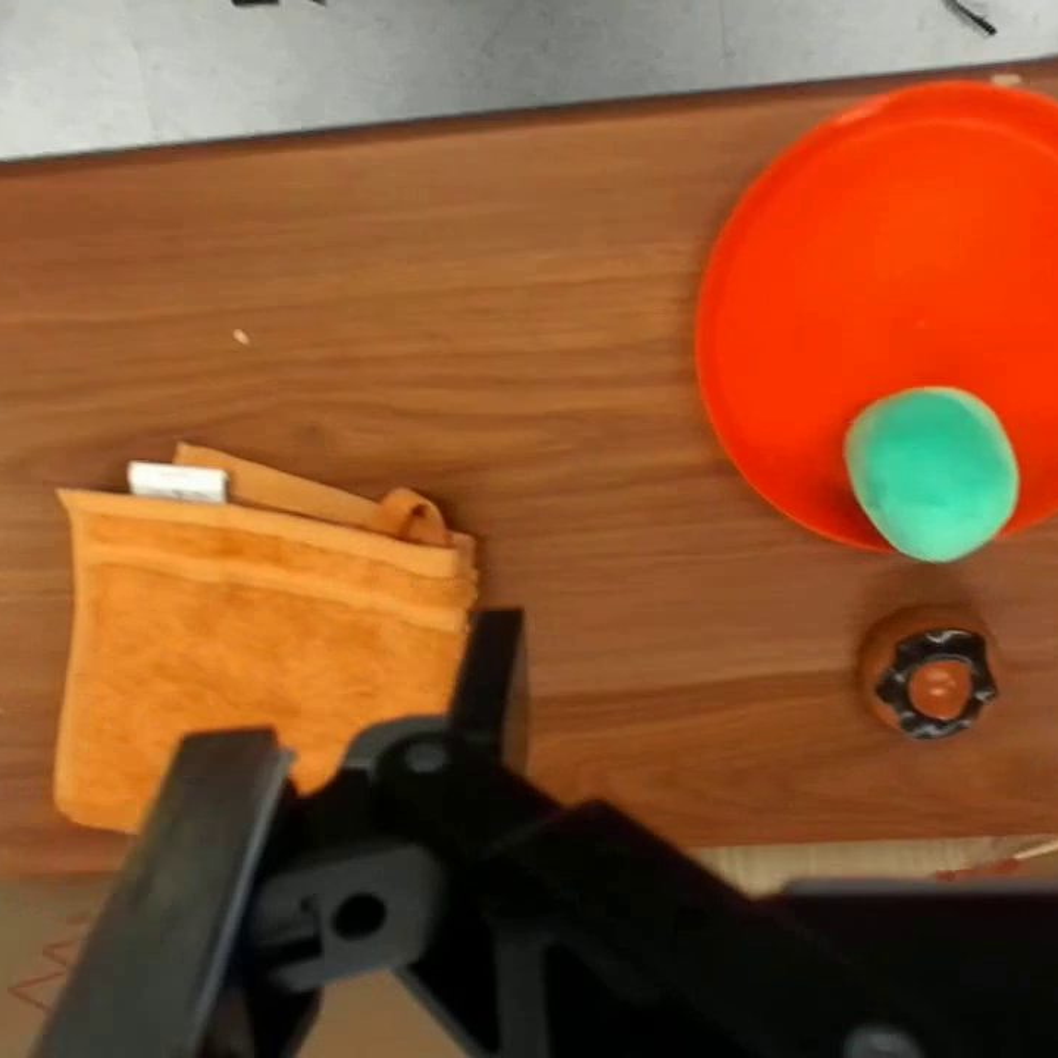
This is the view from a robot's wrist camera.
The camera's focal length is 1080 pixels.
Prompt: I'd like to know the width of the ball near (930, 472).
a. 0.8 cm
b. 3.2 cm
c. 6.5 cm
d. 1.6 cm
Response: c

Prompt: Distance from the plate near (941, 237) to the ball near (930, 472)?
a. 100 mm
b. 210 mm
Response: a

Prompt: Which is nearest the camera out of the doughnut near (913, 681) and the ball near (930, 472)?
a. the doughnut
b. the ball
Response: b

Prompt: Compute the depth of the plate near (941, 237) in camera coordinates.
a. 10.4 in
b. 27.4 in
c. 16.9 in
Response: c

